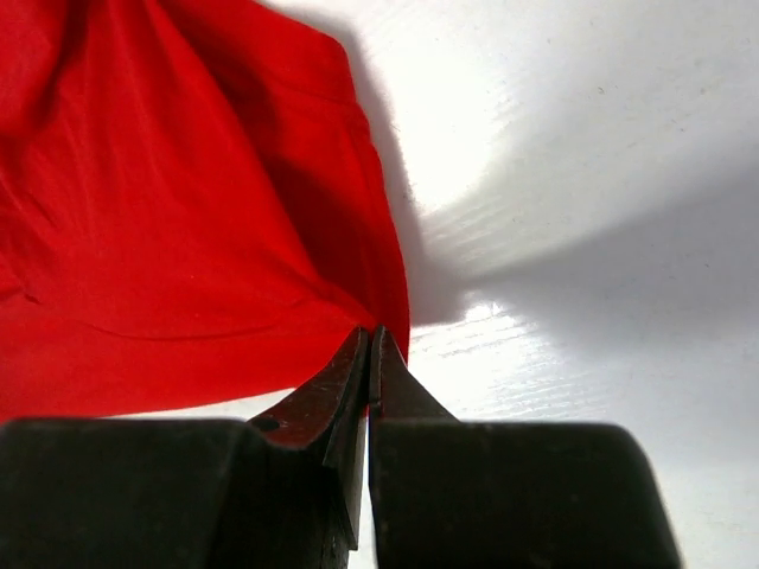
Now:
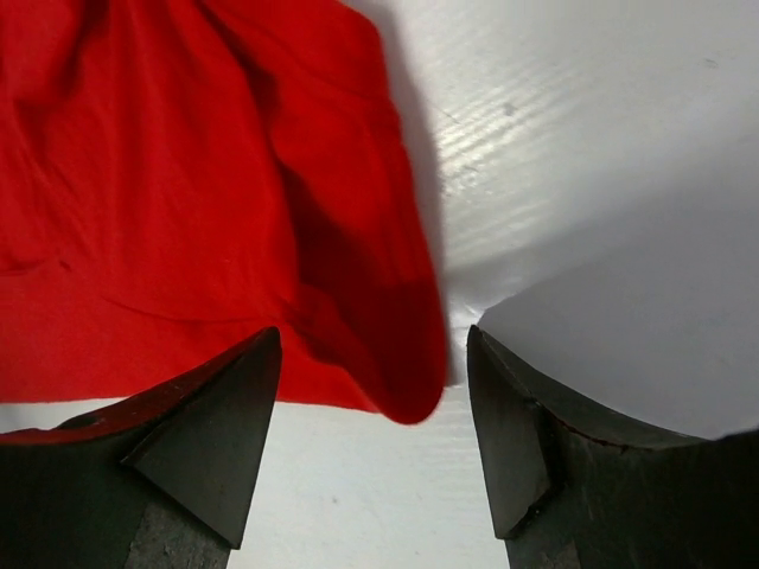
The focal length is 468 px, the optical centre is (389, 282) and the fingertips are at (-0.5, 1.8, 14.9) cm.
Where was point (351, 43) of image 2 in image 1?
[324, 58]
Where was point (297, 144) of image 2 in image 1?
[275, 149]
